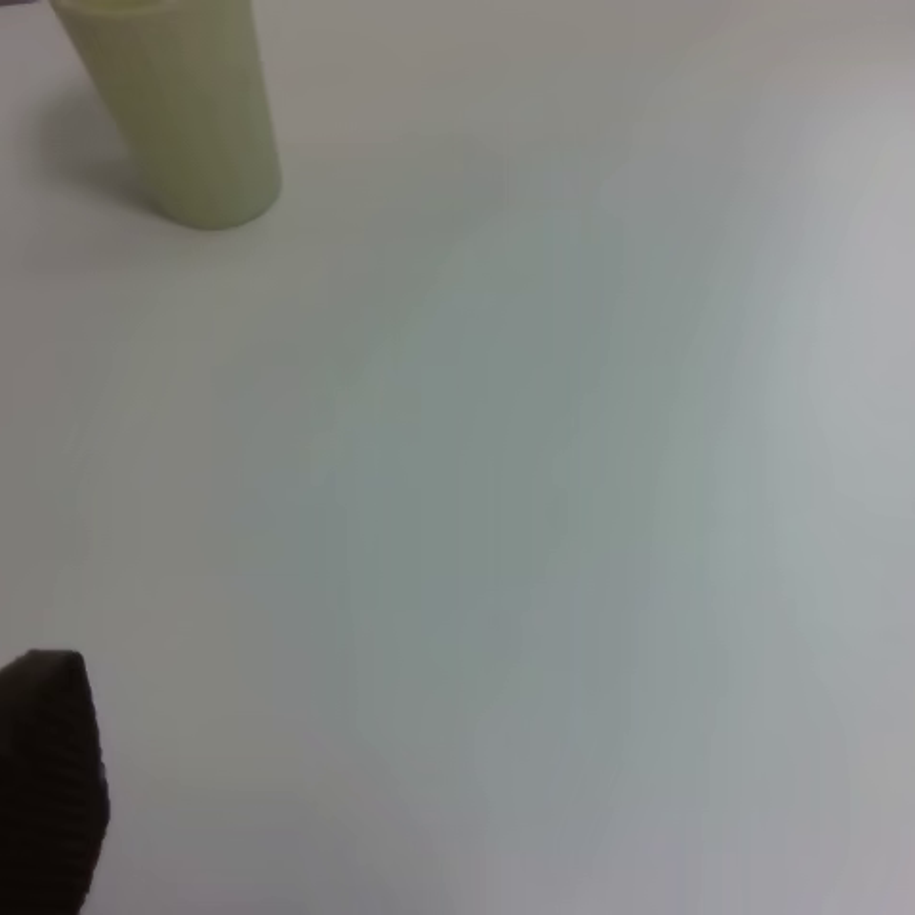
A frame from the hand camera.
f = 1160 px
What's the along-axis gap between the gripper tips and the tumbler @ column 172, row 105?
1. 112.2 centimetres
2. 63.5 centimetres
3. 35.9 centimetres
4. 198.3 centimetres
3.

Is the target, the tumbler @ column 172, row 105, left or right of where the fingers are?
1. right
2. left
2.

